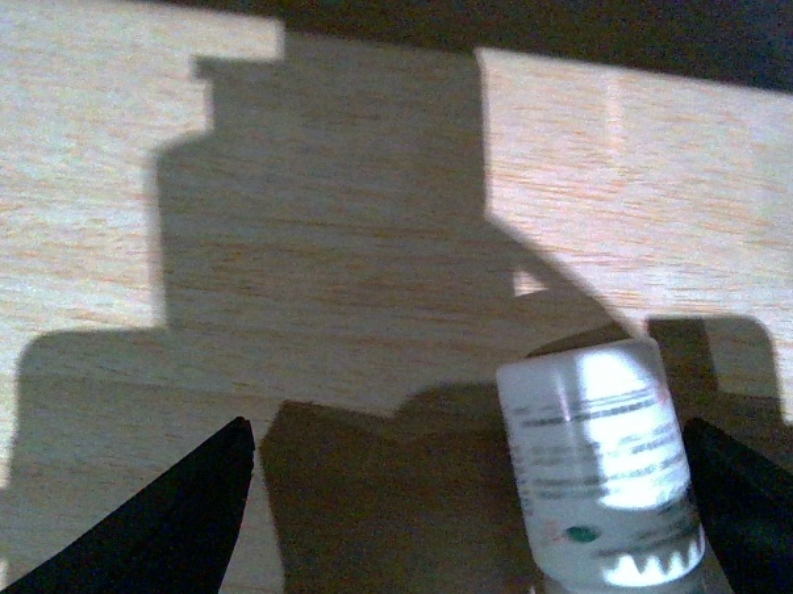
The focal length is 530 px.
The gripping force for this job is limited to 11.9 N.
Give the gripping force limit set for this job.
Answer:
11.9 N
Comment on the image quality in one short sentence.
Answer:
The image is grainy and somewhat blurry, with strong shadows.
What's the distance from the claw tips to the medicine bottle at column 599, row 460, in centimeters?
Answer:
2.6 centimeters.
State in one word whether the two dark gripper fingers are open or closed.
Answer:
Open
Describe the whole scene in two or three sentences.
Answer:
A white cylindrical object with blurry printed markings and a small green spot sits on a light wood-grain surface. Dark gripper fingers reach in from the bottom left and the right edge. Large dark shadows fall across the surface, and a dark band runs along the top.
